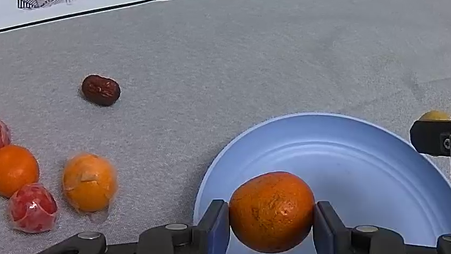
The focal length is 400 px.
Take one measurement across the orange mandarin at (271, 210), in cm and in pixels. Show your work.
Actual size ≈ 3.2 cm
Edges: (271, 172), (271, 253)
Size in pixels = 253 - 172 = 81 px
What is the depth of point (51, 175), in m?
0.25
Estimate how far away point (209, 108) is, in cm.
32.5
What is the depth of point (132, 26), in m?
0.38
